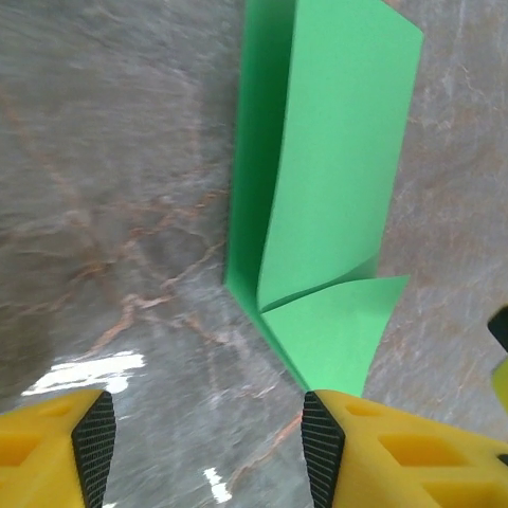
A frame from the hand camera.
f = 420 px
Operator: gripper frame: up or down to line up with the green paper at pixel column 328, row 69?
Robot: Shift up.
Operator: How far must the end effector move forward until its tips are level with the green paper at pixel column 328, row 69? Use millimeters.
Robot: 81 millimeters along the approach axis.
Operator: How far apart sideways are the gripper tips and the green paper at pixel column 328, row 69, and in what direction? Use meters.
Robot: 0.039 meters right, roughly.
